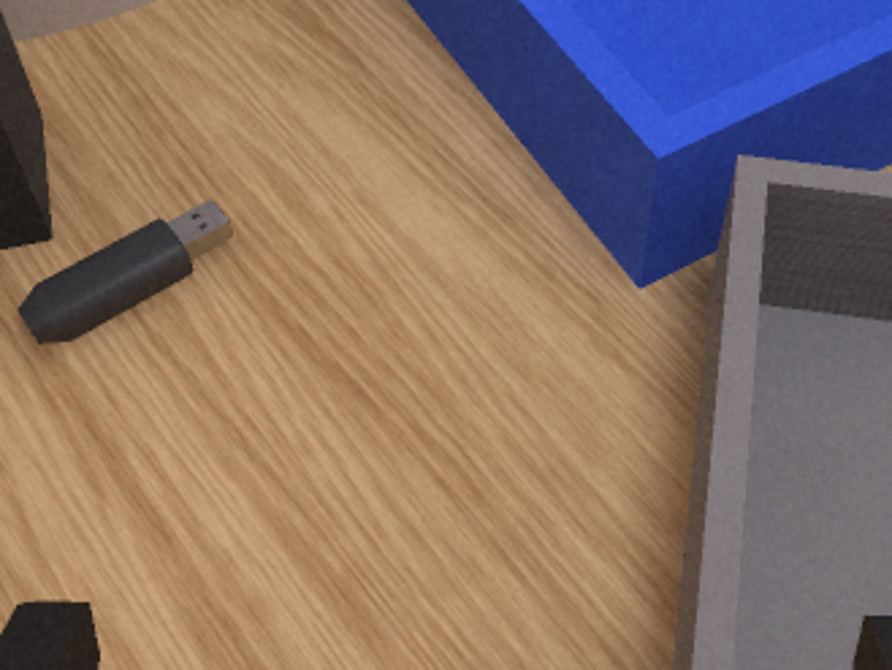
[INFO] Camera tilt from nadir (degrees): 34
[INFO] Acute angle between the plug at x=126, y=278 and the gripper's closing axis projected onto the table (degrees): 37
